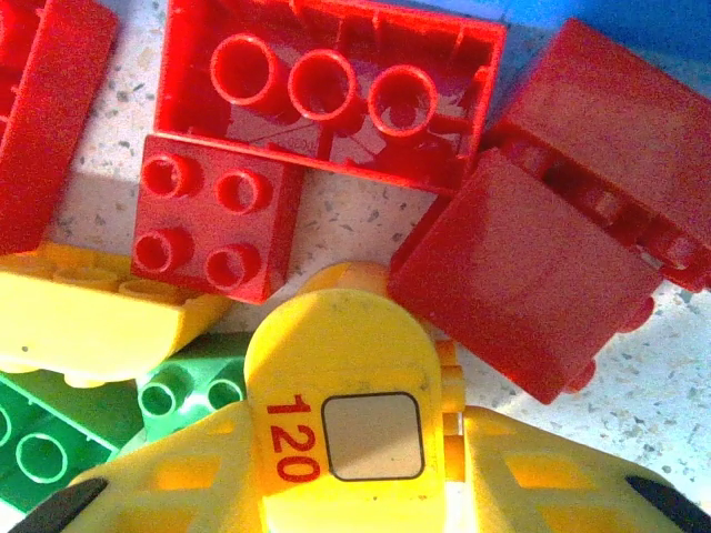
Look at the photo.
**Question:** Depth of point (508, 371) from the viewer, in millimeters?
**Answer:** 81 mm

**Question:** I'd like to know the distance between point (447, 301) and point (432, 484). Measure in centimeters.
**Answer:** 3.7 cm

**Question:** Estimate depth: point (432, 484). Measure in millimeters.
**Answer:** 85 mm

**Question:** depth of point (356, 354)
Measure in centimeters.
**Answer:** 8.1 cm

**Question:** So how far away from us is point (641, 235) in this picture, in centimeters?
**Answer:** 8.0 cm

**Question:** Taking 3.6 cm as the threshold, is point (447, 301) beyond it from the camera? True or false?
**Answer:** true

